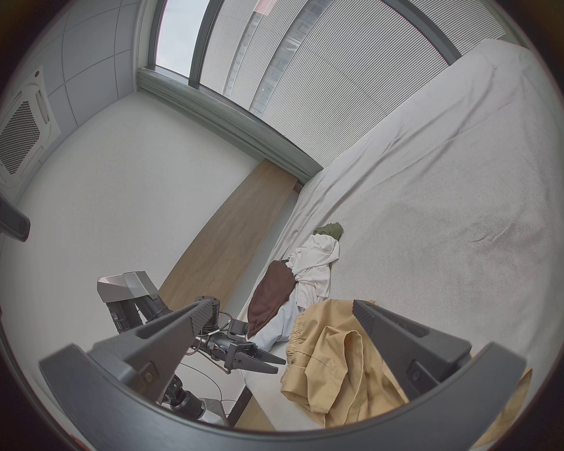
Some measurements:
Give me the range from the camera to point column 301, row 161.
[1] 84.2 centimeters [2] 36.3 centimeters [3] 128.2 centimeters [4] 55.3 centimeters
[3] 128.2 centimeters
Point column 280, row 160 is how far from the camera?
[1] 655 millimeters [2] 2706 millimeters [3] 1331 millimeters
[3] 1331 millimeters
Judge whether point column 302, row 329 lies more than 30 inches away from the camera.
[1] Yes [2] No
[2] No
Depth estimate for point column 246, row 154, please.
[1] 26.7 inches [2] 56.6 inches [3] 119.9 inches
[2] 56.6 inches
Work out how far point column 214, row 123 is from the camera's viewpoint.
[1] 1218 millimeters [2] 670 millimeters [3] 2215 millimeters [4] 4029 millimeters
[1] 1218 millimeters
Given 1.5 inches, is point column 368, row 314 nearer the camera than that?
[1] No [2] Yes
[1] No
